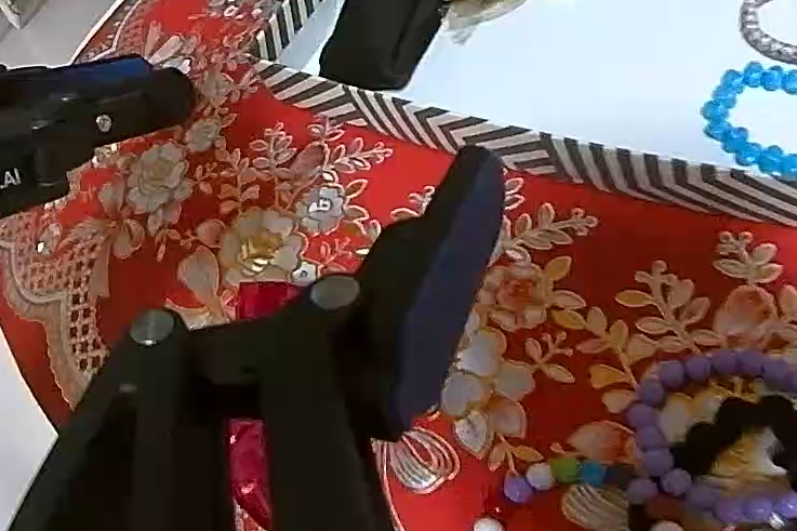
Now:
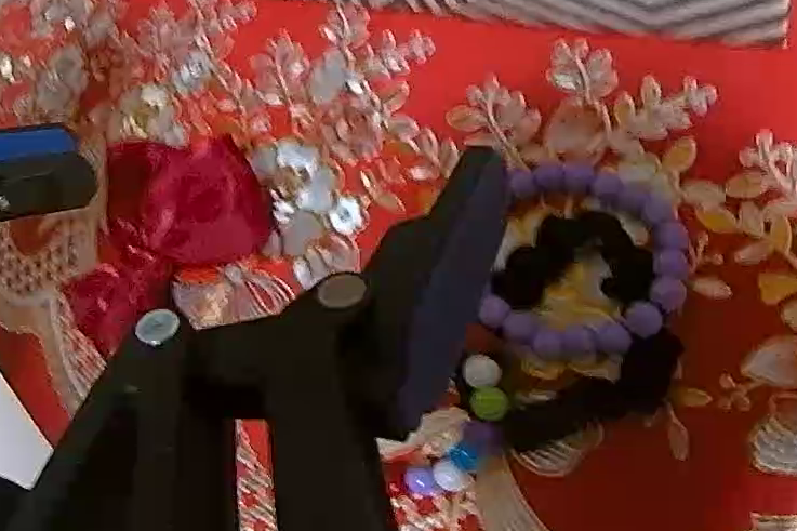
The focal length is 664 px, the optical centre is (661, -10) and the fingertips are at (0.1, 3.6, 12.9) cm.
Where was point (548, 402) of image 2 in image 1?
out of view
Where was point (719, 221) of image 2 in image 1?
out of view
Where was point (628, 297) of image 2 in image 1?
out of view
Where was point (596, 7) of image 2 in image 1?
[770, 207]
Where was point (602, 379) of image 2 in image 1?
out of view
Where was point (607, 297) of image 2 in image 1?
[778, 468]
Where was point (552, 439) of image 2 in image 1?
out of view
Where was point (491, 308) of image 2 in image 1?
[675, 479]
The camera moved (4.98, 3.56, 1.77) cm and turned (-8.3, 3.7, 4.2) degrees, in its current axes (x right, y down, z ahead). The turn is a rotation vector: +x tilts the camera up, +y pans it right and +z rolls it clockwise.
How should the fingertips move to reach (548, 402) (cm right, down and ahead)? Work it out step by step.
In image 1: out of view, so can't triangulate
Estimated depth ≈ 14.4 cm
Right of the camera ≈ -2.9 cm
Down from the camera ≈ 10.5 cm
Offset = (right, down, depth) - fingertips = (-2.9, 10.5, 14.4) - (0.1, 3.6, 12.9) = (-3.0, 6.9, 1.5) cm
Between the fingers? no
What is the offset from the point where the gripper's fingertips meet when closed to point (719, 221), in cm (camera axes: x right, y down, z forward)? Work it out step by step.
In image 1: out of view, so can't triangulate
Estimated depth ≈ 18.5 cm
Right of the camera ≈ 1.7 cm
Down from the camera ≈ 6.7 cm
Offset = (right, down, depth) - fingertips = (1.7, 6.7, 18.5) - (0.1, 3.6, 12.9) = (1.6, 3.1, 5.6) cm
Between the fingers? no
